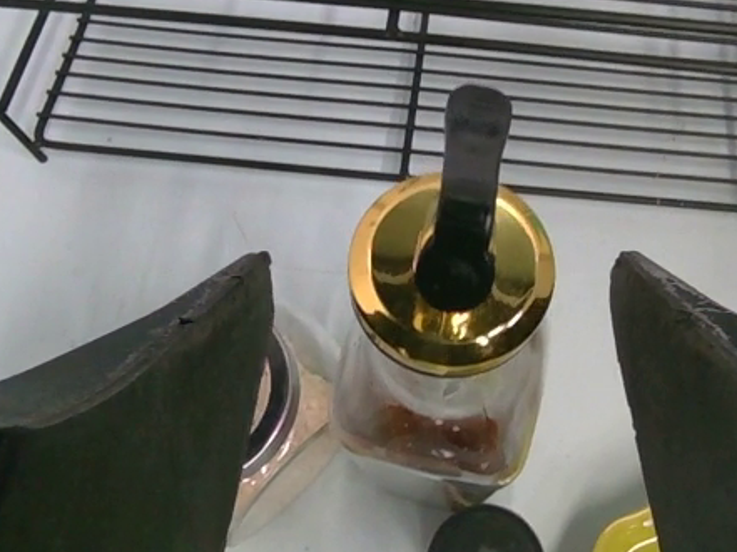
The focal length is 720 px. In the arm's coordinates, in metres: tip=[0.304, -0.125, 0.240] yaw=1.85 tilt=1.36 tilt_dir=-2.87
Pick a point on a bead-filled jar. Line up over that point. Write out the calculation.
Bead-filled jar: pixel (450, 248)
Spot straight below the gripper: (440, 275)
Offset right in the image ≈ -0.001 m
Offset up in the image ≈ -0.016 m (measured in the arm's xy plane; from this camera angle, the point appears above the landing spot)
Image right, in the arm's axes = (cos(yaw), sin(yaw)) = (cos(1.85), sin(1.85)) = (-0.276, 0.961)
Image up, in the arm's axes = (-sin(yaw), cos(yaw)) = (-0.961, -0.276)
Move = offset right × image right + offset up × image up = -0.001 × (-0.276, 0.961) + (-0.016) × (-0.961, -0.276) = (0.016, 0.003) m
Target = tip + move = (0.304, -0.125) + (0.016, 0.003) = (0.320, -0.122) m
Distance to move = √(0.016² + 0.003²) = 0.016 m
Already lined up (within 0.02 m)? 0.016 < 0.02, so yes
